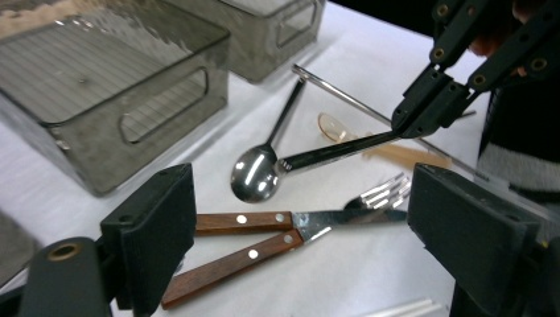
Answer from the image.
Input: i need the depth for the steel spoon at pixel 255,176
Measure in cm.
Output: About 23.4cm.
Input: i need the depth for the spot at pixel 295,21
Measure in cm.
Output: About 32.6cm.
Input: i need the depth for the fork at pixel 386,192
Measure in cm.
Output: About 25.0cm.
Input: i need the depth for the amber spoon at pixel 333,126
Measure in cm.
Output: About 29.6cm.
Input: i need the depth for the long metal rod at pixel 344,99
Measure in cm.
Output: About 32.6cm.
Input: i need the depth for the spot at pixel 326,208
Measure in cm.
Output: About 23.3cm.
